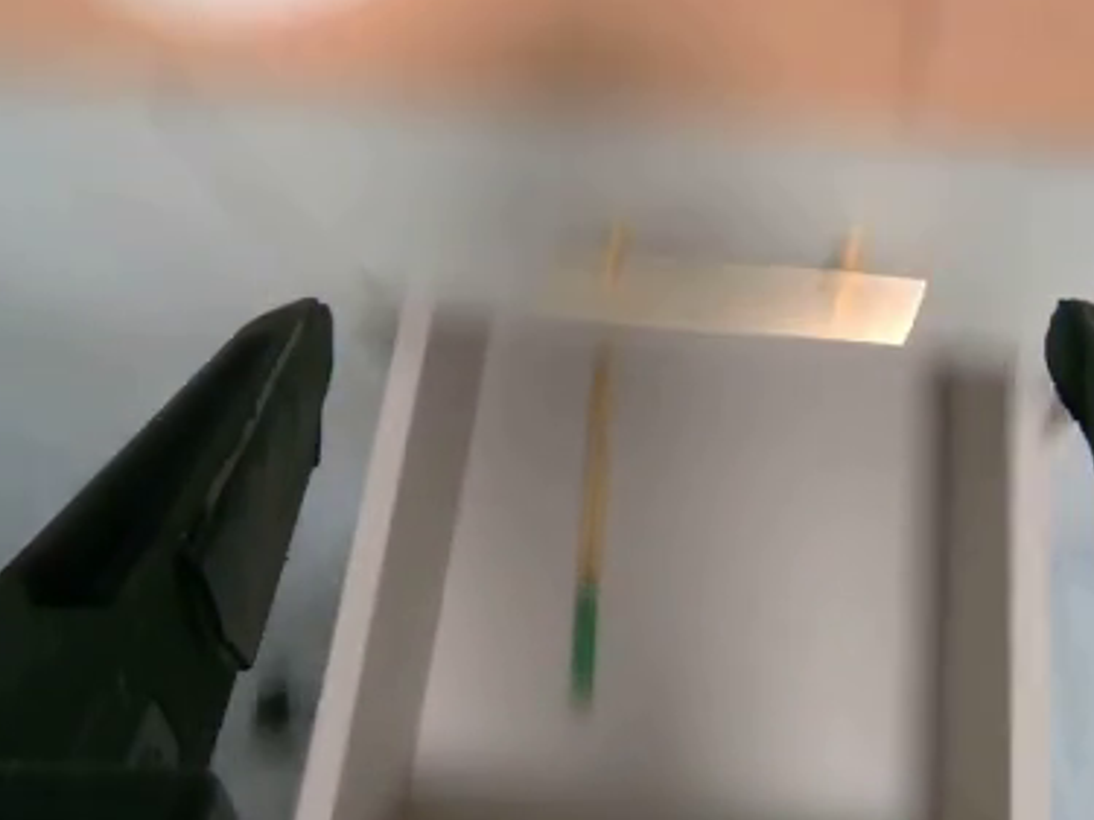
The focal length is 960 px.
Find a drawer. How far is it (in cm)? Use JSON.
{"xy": [815, 716], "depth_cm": 58.2}
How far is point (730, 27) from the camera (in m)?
0.266
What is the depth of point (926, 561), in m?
0.604
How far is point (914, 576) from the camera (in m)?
0.603
